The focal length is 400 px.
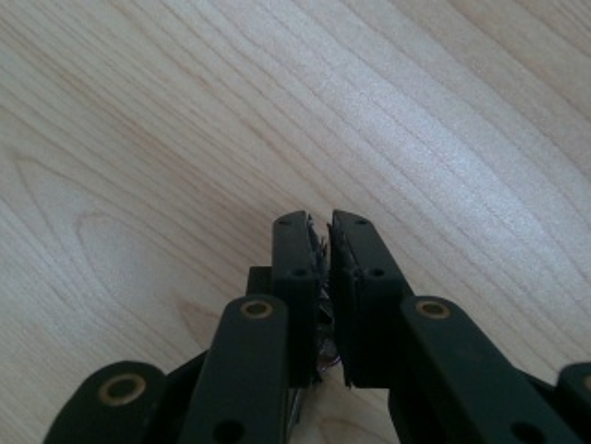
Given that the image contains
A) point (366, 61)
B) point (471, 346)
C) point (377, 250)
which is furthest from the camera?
point (366, 61)

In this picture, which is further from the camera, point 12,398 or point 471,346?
point 12,398

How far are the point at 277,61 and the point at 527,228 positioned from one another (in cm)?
8.8

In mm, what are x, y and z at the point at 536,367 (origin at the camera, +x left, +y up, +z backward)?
(-72, -43, -121)

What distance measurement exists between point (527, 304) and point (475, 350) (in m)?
0.073

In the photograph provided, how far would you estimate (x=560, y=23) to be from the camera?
114 millimetres

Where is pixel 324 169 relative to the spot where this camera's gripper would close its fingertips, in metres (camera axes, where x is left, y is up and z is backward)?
(-0.002, 0.022, -0.008)

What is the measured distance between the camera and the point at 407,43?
0.117 metres

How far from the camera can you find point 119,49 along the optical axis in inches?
4.74

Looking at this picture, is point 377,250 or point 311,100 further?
point 311,100

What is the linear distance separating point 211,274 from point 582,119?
0.118m

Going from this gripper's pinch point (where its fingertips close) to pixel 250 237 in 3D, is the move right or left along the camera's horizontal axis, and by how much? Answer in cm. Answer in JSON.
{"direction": "left", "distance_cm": 2.0}

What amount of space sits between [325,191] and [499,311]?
63 mm

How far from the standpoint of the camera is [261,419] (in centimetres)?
4.8

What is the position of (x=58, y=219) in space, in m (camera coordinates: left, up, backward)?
(0.075, 0.001, -0.125)

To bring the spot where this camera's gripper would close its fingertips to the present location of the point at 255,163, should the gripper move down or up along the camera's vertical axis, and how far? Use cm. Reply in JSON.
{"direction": "up", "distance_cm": 2.4}

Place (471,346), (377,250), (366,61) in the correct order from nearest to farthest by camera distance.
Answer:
(471,346) → (377,250) → (366,61)

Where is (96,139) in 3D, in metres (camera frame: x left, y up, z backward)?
(0.062, 0.026, -0.123)

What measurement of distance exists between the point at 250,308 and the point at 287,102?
2.71 inches

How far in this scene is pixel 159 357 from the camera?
126 mm

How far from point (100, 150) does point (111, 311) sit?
0.051m

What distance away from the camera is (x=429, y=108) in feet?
0.386

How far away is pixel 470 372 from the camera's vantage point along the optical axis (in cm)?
5.6

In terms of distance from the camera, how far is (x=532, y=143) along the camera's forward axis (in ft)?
0.384

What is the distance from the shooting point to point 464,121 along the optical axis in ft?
0.385

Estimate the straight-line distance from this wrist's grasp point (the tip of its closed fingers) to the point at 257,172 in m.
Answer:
0.029

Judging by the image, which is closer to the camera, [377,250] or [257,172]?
[377,250]
